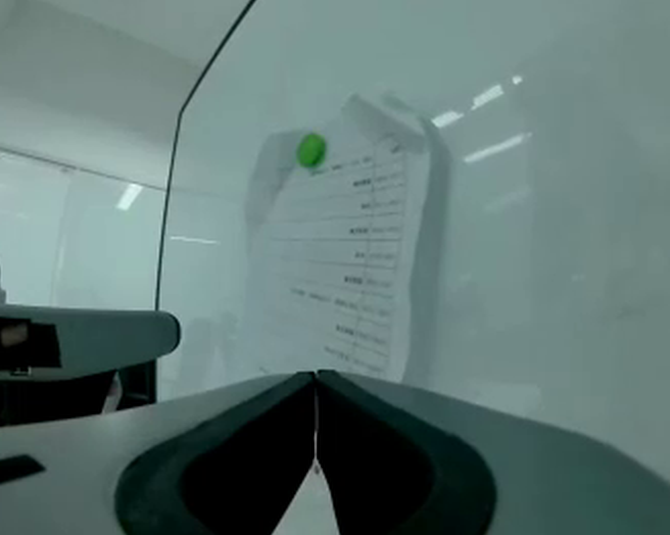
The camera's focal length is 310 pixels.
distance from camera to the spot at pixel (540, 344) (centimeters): 11.9
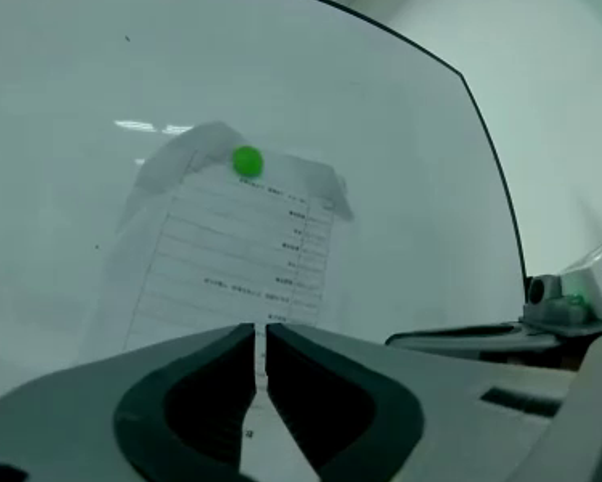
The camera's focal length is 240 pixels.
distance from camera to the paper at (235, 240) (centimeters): 20.7
